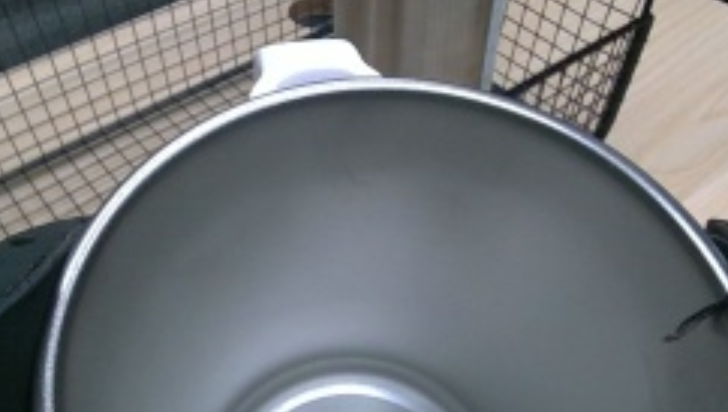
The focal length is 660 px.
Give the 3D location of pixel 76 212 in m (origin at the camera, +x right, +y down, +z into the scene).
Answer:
(-0.162, 0.003, 0.362)

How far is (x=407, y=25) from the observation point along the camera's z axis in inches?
11.92

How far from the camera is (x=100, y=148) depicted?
39.7 cm

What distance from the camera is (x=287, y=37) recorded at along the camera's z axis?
48.0 cm

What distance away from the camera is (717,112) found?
0.433 metres

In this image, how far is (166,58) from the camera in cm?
46.0

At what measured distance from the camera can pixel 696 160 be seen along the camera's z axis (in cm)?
40.2

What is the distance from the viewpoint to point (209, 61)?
457 mm

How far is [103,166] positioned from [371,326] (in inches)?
12.49

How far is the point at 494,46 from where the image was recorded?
0.339 metres

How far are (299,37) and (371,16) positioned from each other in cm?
18.2

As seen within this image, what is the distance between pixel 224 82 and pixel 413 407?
36.2cm

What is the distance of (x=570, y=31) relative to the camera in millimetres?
493

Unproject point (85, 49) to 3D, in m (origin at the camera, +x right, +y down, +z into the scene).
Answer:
(-0.202, -0.114, 0.467)

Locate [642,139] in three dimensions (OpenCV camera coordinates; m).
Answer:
(0.173, -0.041, 0.413)
